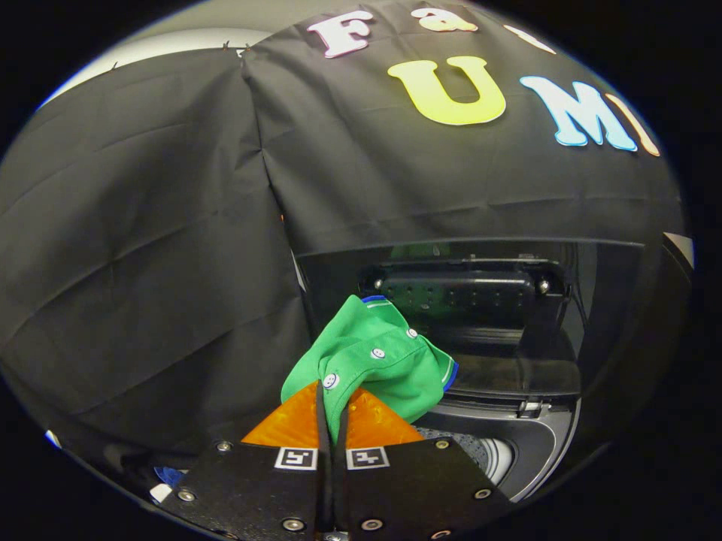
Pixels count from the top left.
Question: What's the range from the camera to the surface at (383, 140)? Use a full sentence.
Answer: The distance between the camera and the surface at (383, 140) comes out to 613 mm.

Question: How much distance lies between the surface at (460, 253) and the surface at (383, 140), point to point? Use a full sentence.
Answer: The segment joining the surface at (460, 253) and the surface at (383, 140) has a length of 561 mm.

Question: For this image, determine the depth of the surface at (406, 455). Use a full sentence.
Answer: The z-distance from the camera to the surface at (406, 455) is 59 mm.

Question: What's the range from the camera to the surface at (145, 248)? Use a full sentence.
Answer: As far as I can tell, the surface at (145, 248) is 429 mm from the camera.

